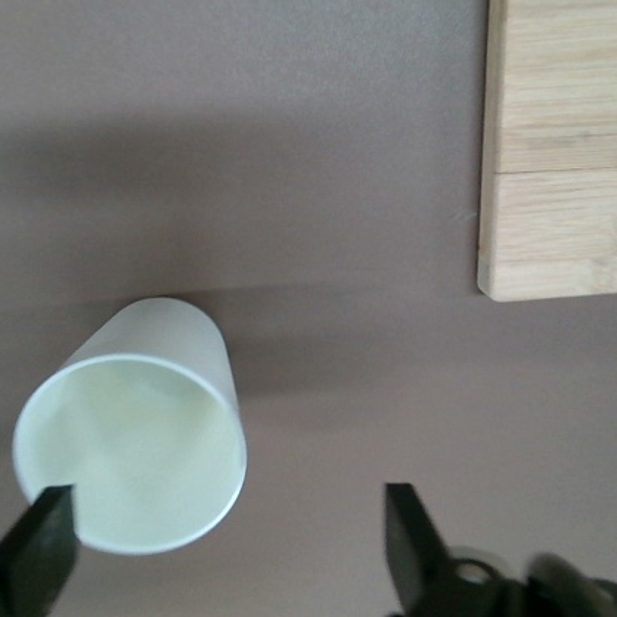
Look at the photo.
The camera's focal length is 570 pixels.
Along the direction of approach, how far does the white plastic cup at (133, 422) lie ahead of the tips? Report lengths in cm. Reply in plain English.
That'd be 8 cm.
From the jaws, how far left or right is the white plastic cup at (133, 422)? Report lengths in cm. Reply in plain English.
For the white plastic cup at (133, 422): 5 cm to the left.
